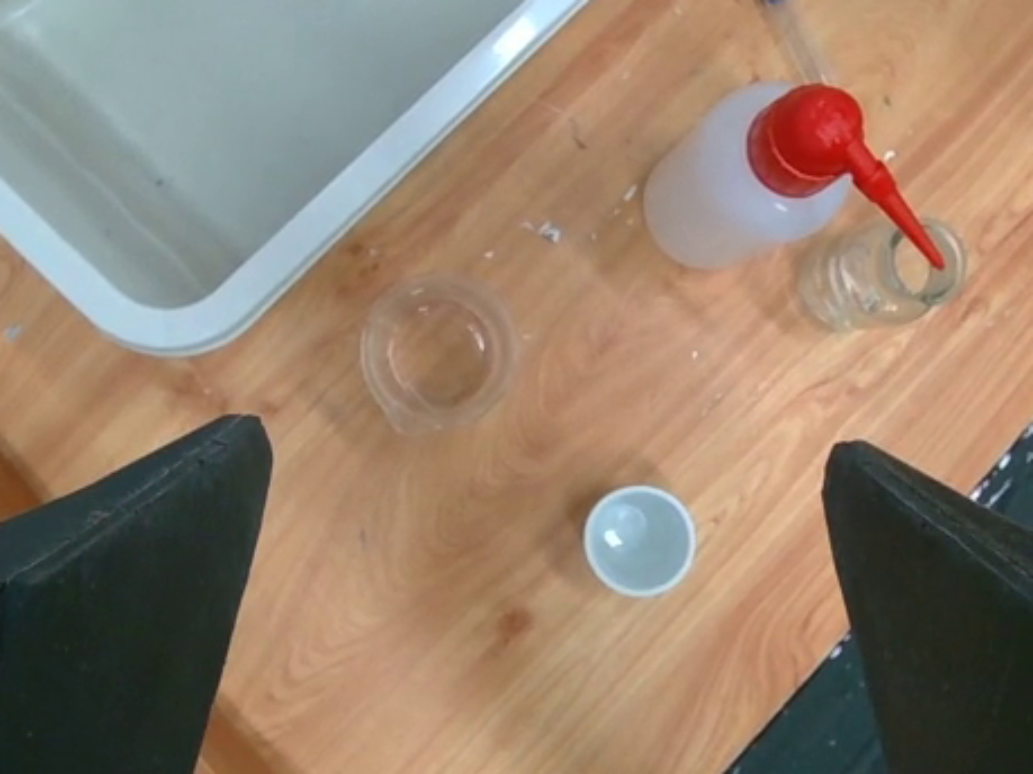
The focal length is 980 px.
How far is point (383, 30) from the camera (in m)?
0.428
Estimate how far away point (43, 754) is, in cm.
8.6
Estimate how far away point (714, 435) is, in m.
0.440
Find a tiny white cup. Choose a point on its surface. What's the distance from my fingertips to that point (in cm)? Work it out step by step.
Where the fingertips would meet: at (541, 446), depth ≈ 14.9 cm
Tiny white cup: at (638, 534), depth ≈ 40.7 cm
Forward = object depth - fingertip depth = 40.7 - 14.9 = 25.8 cm
Right of the fingertips ≈ 3.9 cm
Down from the fingertips ≈ 6.9 cm
Total distance = sqrt(forward^2 + right^2 + down^2) = sqrt(25.8^2 + 3.9^2 + 6.9^2) = 27.0 cm
